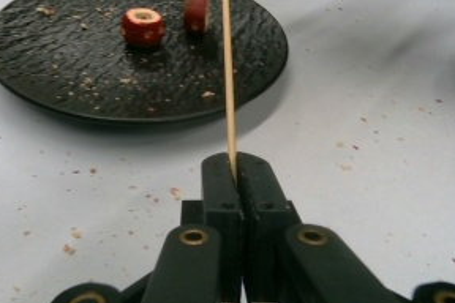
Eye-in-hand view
Hey, how wide's the red hollowed fruit slice located at column 142, row 24? Round it. Answer: Roughly 0.03m
What is the direct line distance between the black plate located at column 60, row 59 and the red hollowed fruit slice located at column 142, row 24? Round it. Answer: Roughly 0.06m
Depth to the black plate located at column 60, row 59, please. Round it. Answer: Roughly 0.23m
Depth estimate for the red hollowed fruit slice located at column 142, row 24, please. Round it. Answer: Roughly 0.24m
